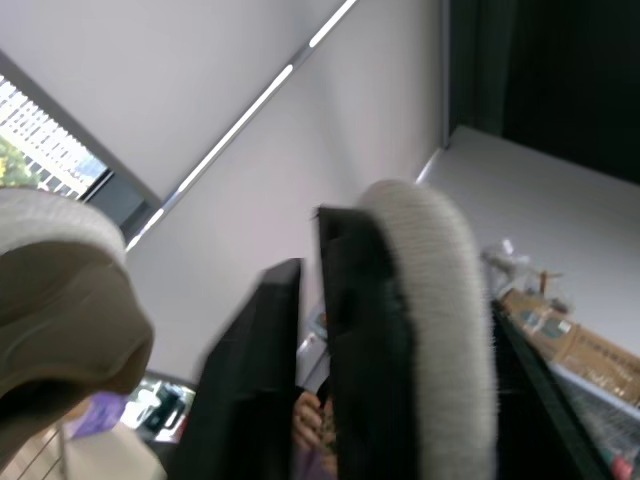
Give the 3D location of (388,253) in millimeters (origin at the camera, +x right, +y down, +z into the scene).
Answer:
(11, 2, 68)

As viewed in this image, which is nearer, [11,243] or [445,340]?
[445,340]

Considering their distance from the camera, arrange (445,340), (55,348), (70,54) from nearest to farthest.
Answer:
(445,340), (55,348), (70,54)

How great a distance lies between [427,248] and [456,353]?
0.02 m

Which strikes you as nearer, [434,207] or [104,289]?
[434,207]

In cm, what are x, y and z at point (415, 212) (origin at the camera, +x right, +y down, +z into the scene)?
(1.6, -0.5, 7.0)

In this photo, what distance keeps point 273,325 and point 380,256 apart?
2.2 centimetres

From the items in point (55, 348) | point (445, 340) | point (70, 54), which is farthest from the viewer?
point (70, 54)

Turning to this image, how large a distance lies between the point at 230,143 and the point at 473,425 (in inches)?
45.60

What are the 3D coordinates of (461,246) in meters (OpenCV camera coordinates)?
(0.023, 0.000, 0.065)

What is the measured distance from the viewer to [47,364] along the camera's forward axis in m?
0.13

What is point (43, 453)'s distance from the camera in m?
0.45

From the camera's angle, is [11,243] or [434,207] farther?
[11,243]

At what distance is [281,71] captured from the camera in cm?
117.7

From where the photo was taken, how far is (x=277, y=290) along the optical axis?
7.6 centimetres

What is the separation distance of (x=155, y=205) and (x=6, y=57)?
16.87 inches

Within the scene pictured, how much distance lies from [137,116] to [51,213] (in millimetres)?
859

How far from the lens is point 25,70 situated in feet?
2.35

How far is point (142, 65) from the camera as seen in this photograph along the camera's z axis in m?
0.85

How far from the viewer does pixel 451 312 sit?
0.06 meters

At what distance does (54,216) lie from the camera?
0.15 meters

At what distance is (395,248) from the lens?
0.07m

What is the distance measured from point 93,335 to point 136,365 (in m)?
0.02
